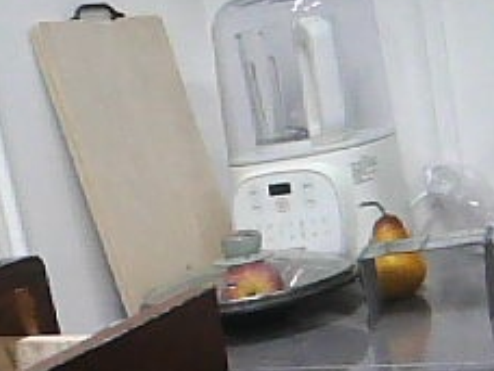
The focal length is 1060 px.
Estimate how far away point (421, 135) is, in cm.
147.1
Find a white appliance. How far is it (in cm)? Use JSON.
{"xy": [302, 72], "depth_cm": 134.2}
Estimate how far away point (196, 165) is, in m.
1.475
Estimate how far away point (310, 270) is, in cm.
117.5
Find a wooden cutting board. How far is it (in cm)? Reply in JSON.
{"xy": [113, 81], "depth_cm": 136.6}
